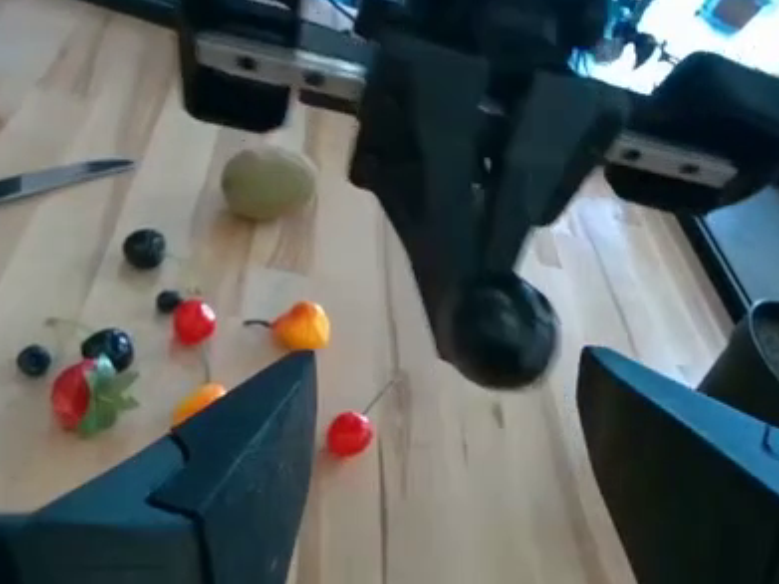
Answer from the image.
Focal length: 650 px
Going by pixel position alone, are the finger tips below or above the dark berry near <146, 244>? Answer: The finger tips appear below the dark berry near <146, 244> in the picture.
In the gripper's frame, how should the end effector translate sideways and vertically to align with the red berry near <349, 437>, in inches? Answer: You'd move 1.5 inches left and 5.9 inches down.
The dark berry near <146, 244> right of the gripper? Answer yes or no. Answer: no
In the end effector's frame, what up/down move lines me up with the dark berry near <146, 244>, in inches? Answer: You'd move 2.5 inches down.
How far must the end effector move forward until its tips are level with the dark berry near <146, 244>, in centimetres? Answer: 27.3 centimetres.
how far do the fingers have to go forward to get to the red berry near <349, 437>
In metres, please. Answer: 0.200 metres ahead.
